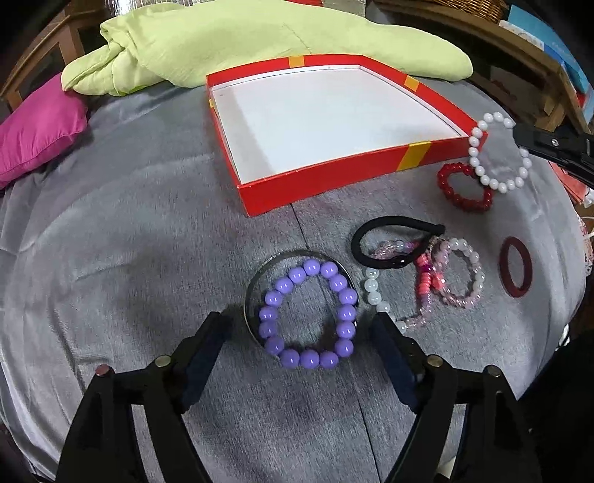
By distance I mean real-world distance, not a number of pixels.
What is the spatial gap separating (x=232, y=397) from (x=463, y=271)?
0.528ft

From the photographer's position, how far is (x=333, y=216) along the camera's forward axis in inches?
5.68

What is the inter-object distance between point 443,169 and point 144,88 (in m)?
0.479

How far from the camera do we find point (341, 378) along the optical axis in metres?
0.103

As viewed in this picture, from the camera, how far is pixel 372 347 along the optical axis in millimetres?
109

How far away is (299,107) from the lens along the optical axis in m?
0.208

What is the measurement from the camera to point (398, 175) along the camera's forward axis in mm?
161

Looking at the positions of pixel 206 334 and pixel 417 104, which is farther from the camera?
pixel 417 104

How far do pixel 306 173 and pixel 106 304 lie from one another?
6.49 inches

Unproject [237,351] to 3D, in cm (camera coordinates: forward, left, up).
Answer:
(10.9, 3.1, -5.1)

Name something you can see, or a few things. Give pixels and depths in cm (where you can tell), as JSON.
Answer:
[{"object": "thin silver metal bangle", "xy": [254, 281]}, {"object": "pale pink translucent bead bracelet", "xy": [463, 275]}, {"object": "flat dark red ring bangle", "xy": [516, 268]}, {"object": "black elastic hair band", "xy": [393, 237]}, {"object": "grey woven bedcover", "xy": [130, 242], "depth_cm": 14.2}, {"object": "red faceted bead bracelet", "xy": [463, 189]}]

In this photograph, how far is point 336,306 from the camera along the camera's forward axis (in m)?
0.119

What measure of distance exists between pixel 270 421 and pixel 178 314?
0.259 ft

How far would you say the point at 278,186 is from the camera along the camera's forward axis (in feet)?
0.438

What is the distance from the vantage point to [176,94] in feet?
0.930

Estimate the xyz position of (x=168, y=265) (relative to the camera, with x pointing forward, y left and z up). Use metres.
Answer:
(0.132, 0.083, -0.007)

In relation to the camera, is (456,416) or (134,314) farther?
(134,314)

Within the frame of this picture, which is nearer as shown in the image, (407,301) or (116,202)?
(407,301)
